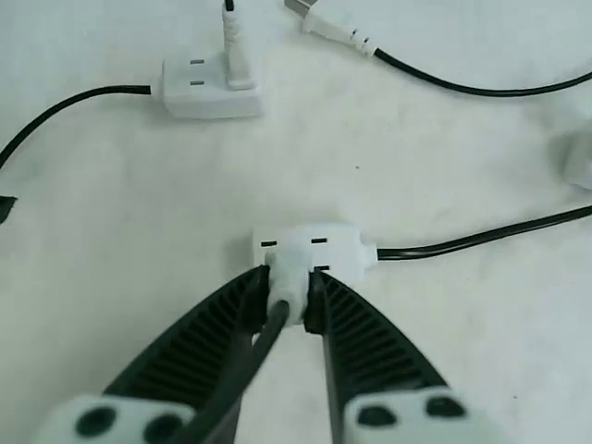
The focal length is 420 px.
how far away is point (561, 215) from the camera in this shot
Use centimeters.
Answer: 20.6 cm
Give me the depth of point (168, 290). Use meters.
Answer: 0.201 m
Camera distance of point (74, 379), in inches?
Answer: 7.6 in
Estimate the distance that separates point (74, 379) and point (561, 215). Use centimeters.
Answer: 24.4 cm
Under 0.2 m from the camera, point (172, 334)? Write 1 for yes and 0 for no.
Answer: 1
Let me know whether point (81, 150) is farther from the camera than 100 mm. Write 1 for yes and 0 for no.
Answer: 1
